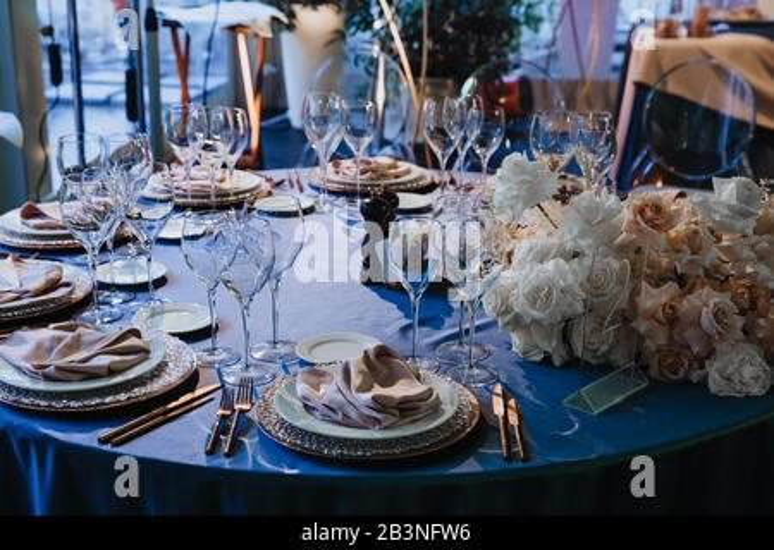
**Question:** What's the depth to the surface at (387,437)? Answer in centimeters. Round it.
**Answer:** 214 cm

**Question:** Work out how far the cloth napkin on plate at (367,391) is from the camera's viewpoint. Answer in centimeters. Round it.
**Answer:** 221 cm

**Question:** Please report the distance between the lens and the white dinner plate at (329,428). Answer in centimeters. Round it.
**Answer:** 217 cm

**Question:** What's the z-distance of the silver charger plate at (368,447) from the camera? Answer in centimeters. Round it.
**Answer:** 214 cm

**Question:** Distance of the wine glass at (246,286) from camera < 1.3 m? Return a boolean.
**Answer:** False

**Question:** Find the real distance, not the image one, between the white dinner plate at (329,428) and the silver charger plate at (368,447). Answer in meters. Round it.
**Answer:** 0.07 m

